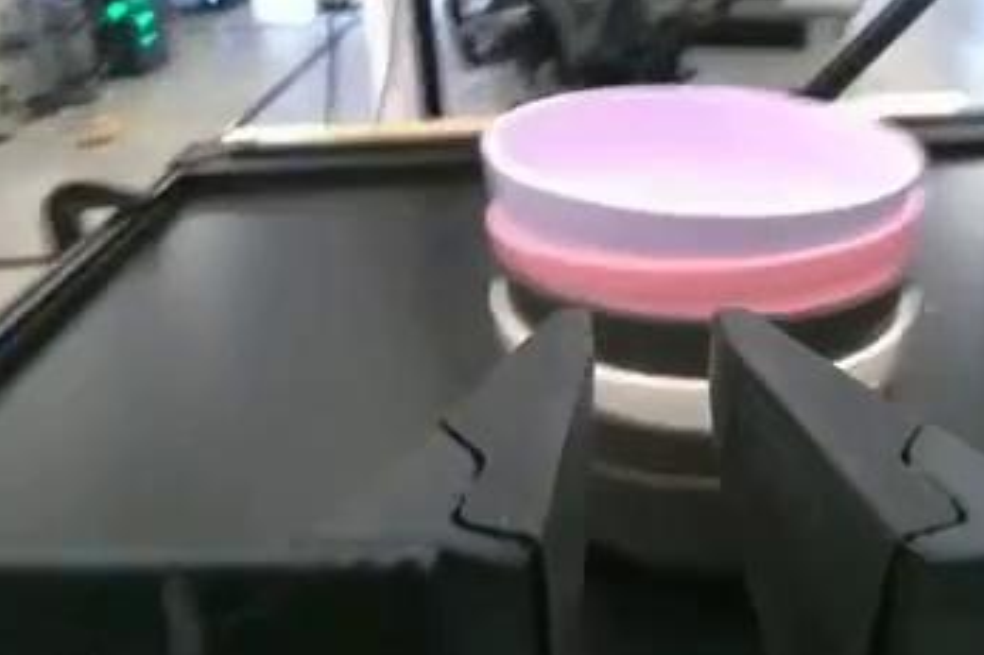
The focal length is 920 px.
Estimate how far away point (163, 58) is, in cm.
555.2
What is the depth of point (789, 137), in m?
0.362
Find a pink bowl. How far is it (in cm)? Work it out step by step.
Location: (803, 282)
Edges: (504, 265), (912, 251)
Size in the image = sqrt((912 - 504)**2 + (265 - 251)**2) = 408 px
Real size ~ 13.1 cm
Depth = focal length * real size / size in the image = 920 * 13.1 / 408 = 29.5 cm
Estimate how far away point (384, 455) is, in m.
0.432
